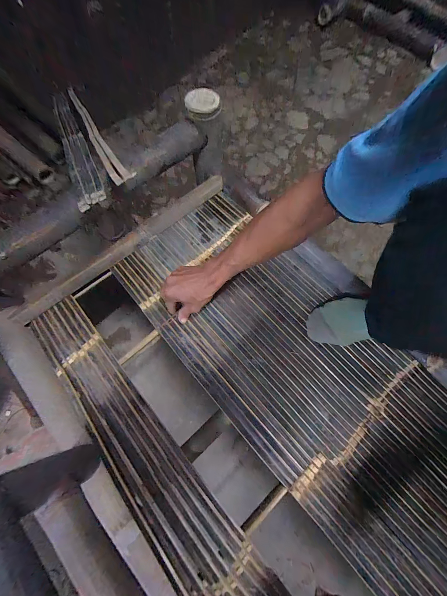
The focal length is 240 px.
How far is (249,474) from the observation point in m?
0.695

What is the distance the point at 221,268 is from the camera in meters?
0.445

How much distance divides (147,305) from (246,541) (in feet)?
1.592

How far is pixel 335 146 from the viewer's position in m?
1.150

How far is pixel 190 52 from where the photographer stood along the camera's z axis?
4.524 feet

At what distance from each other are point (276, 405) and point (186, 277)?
12.05 inches

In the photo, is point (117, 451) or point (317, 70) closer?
point (117, 451)

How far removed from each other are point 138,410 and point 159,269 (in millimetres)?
319

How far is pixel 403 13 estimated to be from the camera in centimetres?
135.9

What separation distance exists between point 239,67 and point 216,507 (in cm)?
197.1

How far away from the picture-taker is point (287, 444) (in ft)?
1.401

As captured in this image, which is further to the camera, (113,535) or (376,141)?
(113,535)

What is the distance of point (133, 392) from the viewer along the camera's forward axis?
0.500 m

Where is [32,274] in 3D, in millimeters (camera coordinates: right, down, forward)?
(-397, -43, 558)

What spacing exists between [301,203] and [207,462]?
743 millimetres

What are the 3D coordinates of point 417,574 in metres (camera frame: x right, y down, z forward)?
(0.315, 0.450, 0.330)

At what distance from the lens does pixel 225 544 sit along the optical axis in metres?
0.371

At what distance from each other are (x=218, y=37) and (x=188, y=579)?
1.963 meters

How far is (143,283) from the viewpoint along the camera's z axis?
1.974 feet

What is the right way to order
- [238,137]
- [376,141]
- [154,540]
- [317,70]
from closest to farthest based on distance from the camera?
[376,141] < [154,540] < [238,137] < [317,70]

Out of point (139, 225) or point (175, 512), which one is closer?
point (175, 512)

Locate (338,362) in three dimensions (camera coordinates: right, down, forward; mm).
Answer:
(246, 139, 485)

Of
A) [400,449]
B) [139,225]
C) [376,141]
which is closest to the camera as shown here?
[376,141]
